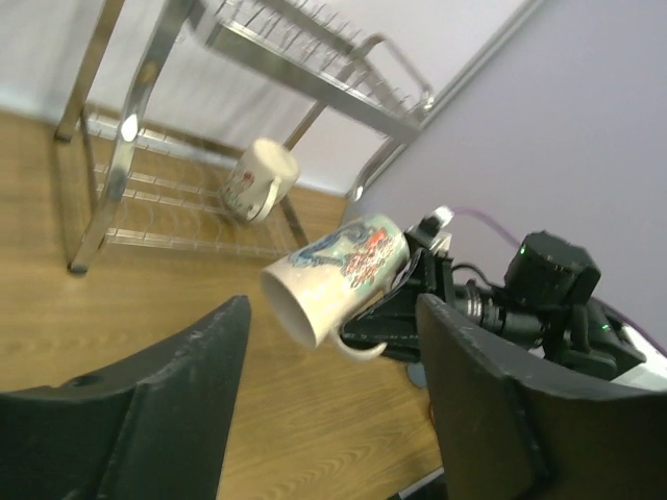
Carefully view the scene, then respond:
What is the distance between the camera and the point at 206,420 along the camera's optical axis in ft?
0.33

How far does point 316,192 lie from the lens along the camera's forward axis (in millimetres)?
1100

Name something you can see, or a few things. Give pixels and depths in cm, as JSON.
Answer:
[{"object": "rack", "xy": [303, 82], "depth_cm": 44.5}]

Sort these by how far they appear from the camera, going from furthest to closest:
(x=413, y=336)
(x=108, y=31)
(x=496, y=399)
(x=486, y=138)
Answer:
(x=486, y=138), (x=108, y=31), (x=413, y=336), (x=496, y=399)

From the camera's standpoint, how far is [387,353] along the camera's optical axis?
0.40 metres

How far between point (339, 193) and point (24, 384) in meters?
0.89

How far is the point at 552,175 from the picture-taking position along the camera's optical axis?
86.1cm

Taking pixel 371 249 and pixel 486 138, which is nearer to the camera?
pixel 371 249

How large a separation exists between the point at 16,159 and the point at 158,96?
25.4cm

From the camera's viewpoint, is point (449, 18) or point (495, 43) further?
point (495, 43)

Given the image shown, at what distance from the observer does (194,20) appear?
1.236ft

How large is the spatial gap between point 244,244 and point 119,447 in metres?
0.72

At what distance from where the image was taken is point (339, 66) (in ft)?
2.52

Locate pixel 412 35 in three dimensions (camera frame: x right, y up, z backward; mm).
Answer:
(157, 455, -847)

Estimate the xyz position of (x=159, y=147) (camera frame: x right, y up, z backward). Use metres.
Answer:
(-0.335, 0.200, -0.765)

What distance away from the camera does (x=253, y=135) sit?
90.1cm

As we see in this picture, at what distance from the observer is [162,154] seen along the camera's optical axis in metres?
0.78

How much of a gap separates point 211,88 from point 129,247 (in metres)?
0.35
